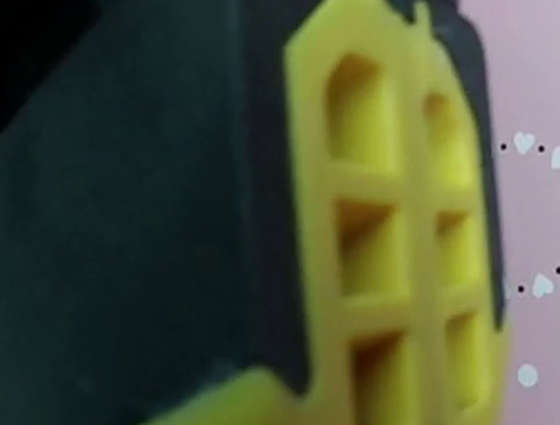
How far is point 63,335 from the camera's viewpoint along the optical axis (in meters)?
0.06

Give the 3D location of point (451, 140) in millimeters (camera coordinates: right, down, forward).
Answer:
(19, -8, 79)

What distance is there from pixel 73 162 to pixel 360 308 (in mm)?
28

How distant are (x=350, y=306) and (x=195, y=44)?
0.080 ft

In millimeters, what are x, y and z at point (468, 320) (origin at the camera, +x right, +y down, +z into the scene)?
(21, 12, 78)

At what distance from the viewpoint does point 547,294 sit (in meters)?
0.66

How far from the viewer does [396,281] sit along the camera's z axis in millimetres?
63

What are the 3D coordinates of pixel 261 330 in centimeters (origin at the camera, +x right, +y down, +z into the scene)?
(-0.1, 0.8, 4.7)

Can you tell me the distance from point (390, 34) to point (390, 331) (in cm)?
2.9

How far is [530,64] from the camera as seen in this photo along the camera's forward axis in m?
0.70

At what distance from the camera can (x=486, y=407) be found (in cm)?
7.7

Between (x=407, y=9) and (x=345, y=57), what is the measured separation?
1.5 cm

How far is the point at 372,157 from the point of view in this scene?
0.210 feet

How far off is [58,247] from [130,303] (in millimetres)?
11

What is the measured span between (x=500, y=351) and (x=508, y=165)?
659 mm

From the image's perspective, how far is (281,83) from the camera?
0.05 meters

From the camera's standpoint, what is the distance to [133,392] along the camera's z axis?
2.09 inches

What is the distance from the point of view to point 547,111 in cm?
67.8
